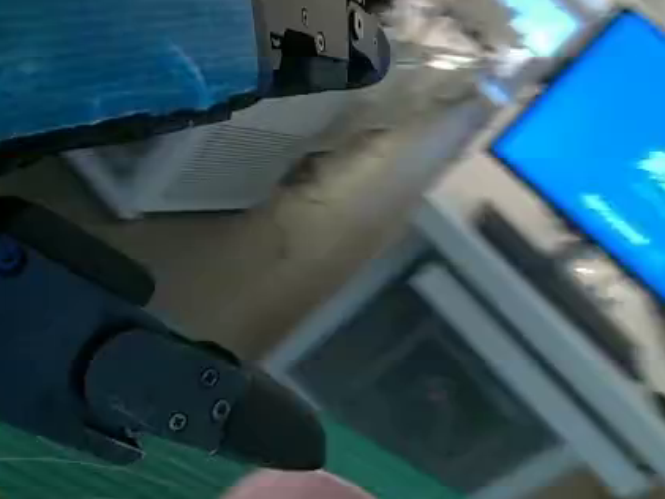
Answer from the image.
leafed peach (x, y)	leafed peach not visible
